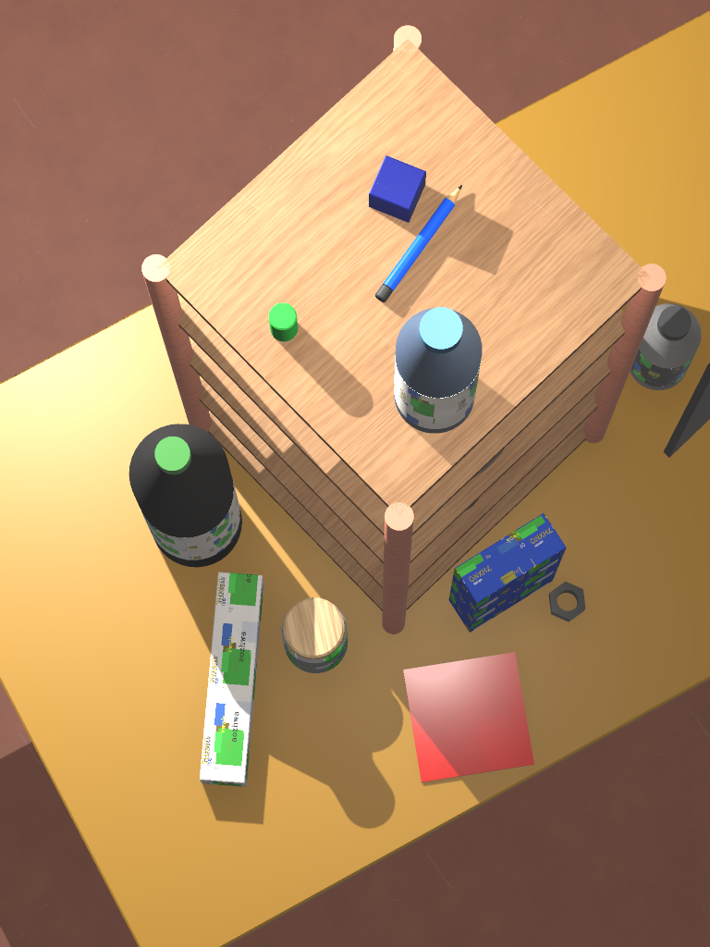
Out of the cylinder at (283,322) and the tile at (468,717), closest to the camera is the cylinder.
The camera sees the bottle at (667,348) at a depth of 2.42 meters.
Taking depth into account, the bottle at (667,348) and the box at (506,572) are 0.28 meters apart.
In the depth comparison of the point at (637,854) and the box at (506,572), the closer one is the box at (506,572).
